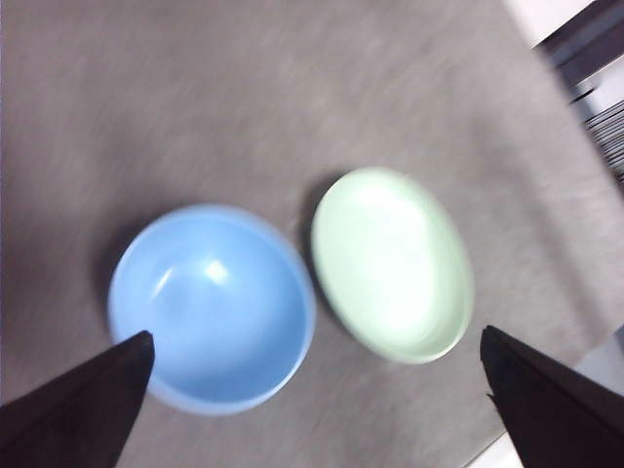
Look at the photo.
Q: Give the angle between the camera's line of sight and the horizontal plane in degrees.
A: 50
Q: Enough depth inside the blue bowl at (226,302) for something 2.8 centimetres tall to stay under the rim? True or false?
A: True.
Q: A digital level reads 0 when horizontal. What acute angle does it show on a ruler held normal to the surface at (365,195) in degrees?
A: 58
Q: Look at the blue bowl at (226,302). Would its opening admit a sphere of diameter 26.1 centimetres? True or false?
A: False.
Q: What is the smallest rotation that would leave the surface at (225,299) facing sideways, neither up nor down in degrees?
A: 78
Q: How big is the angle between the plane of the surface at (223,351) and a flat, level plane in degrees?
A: 33
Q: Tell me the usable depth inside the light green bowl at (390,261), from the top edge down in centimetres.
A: 2.2
